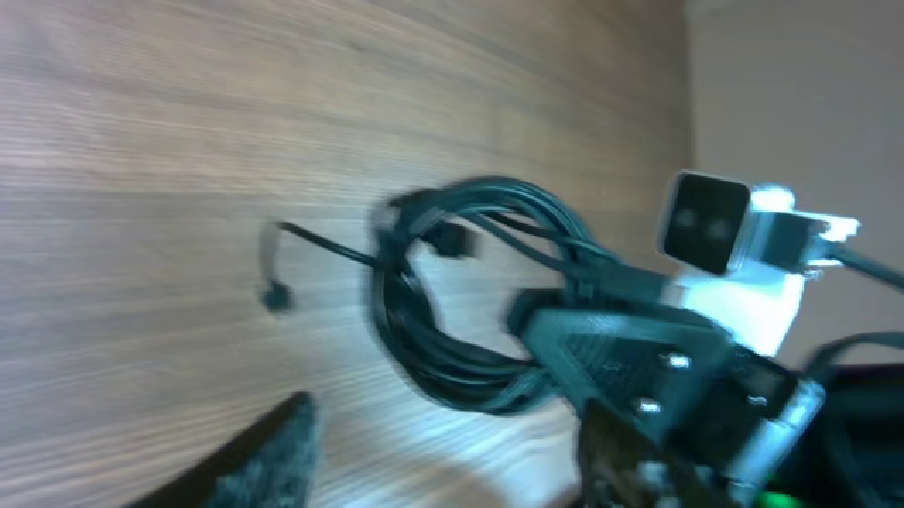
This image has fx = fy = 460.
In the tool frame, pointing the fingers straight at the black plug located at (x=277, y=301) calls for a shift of 11.3 cm left and 8.5 cm down.
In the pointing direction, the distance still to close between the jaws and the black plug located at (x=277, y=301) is 18.2 cm.
